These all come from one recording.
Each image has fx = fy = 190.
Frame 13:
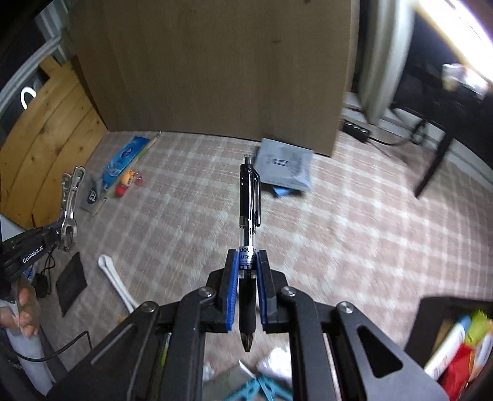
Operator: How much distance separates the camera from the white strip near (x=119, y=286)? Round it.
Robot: 8 inches
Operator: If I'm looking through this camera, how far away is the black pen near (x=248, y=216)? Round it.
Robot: 5 inches
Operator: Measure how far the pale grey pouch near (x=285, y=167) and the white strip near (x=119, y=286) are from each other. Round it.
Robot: 11 inches
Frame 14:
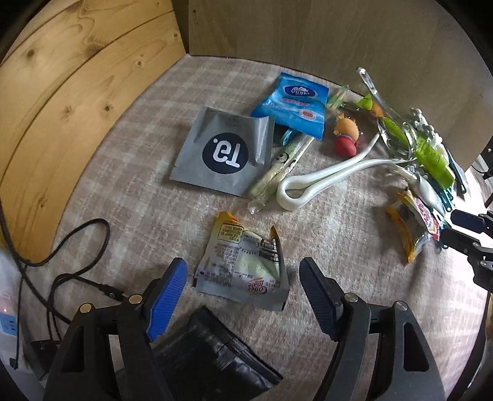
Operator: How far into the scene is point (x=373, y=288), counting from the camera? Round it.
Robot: 4 inches
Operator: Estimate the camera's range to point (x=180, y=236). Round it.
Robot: 5 inches
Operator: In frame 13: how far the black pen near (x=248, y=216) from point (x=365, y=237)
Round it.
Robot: 6 inches
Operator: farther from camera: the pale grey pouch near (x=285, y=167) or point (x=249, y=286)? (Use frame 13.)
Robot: the pale grey pouch near (x=285, y=167)
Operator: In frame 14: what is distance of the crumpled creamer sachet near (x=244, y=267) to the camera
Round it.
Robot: 4 inches
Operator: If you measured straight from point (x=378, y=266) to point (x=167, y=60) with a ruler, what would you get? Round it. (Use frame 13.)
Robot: 15 inches
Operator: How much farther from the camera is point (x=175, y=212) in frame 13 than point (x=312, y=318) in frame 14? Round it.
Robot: 5 inches
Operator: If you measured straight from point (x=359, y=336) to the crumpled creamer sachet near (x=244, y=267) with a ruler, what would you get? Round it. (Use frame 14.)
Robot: 3 inches
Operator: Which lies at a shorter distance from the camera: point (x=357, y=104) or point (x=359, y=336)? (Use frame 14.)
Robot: point (x=359, y=336)
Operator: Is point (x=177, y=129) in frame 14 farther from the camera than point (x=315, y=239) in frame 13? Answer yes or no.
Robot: no
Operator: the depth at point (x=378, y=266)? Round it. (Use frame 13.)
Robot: 7 inches
